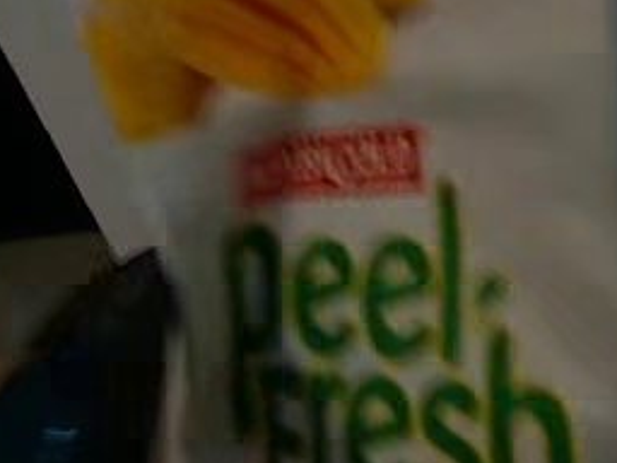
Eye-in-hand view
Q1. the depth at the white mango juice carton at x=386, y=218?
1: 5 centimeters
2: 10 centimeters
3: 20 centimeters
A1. 2: 10 centimeters

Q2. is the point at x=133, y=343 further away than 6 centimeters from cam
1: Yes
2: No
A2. 1: Yes

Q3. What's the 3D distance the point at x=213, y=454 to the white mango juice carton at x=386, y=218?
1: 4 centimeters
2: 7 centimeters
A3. 1: 4 centimeters

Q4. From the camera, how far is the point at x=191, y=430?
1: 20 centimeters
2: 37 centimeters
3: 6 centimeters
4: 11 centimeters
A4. 4: 11 centimeters

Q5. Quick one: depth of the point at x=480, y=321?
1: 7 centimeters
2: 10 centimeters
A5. 2: 10 centimeters

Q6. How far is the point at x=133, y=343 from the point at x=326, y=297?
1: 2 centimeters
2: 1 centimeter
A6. 1: 2 centimeters

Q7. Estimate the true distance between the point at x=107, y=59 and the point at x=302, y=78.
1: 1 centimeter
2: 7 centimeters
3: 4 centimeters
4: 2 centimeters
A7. 4: 2 centimeters

